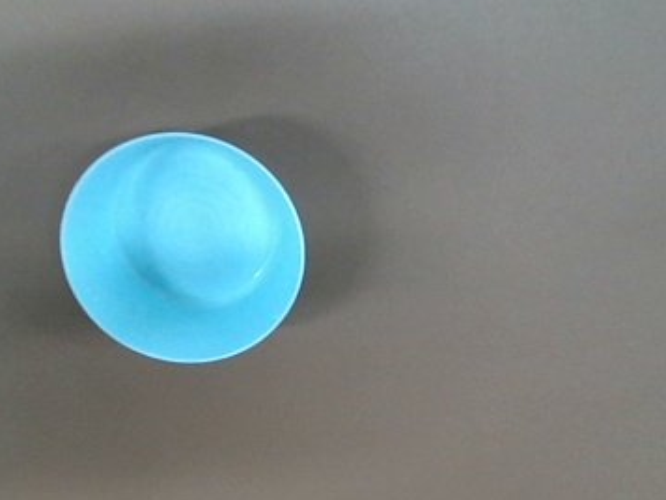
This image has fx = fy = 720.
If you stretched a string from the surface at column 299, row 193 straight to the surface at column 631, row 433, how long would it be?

Roughly 24.8 cm in a straight line.

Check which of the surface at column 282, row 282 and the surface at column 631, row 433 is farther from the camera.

The surface at column 631, row 433 is the more distant one.

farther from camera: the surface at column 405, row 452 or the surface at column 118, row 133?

Looks like the surface at column 405, row 452.

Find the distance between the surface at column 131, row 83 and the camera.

That's 36.5 cm.

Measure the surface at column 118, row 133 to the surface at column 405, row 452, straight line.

Approximately 25.1 cm.

